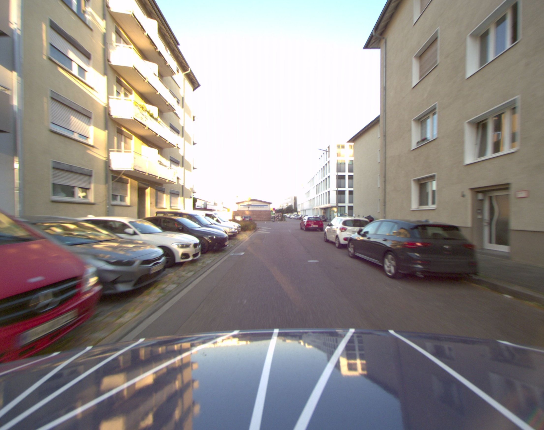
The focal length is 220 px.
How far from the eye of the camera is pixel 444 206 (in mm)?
9014

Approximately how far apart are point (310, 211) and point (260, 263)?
72392 millimetres

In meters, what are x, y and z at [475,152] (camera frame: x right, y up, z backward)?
(7.30, 2.21, -7.88)

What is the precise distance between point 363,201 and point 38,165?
28534 millimetres

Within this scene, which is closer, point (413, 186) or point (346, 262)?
point (346, 262)

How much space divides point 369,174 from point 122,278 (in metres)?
27.8

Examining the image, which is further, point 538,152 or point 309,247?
point 309,247

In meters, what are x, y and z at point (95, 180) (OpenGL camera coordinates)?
(-8.72, 1.71, -11.24)

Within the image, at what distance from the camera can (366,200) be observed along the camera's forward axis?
27.6 meters

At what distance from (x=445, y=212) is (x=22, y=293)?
38.5ft

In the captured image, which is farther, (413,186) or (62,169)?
(413,186)

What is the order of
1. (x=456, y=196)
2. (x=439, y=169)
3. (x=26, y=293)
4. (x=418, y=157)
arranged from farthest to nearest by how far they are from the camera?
1. (x=418, y=157)
2. (x=439, y=169)
3. (x=456, y=196)
4. (x=26, y=293)

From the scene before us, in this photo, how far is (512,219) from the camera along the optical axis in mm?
6351

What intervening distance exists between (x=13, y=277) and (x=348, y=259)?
855 cm

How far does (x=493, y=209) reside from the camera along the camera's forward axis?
24.7ft

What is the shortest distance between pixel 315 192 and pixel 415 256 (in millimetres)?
64500

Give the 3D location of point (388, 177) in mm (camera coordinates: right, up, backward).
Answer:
(7260, 2339, -13811)

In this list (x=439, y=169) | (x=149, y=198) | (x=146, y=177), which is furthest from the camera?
(x=149, y=198)

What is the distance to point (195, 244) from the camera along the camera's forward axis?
7.44 metres

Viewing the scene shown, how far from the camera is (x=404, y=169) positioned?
12009mm

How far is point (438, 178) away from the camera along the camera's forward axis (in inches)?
370

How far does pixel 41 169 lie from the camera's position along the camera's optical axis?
8.73 metres

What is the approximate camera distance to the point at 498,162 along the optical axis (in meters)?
6.77
